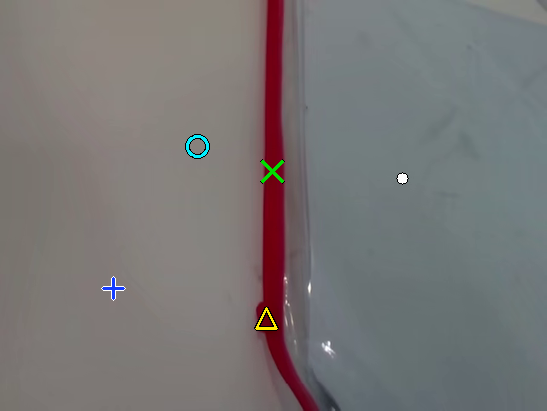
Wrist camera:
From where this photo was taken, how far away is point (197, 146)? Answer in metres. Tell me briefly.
It's roughly 0.249 meters from the lens.
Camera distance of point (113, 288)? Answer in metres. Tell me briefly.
I'd estimate 0.211 meters.
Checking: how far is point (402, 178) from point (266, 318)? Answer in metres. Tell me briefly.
approx 0.117 meters
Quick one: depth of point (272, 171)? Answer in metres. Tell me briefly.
Maybe 0.257 meters.
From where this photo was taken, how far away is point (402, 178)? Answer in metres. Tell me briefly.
Approximately 0.289 meters.
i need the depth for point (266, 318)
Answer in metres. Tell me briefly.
That's 0.226 meters.
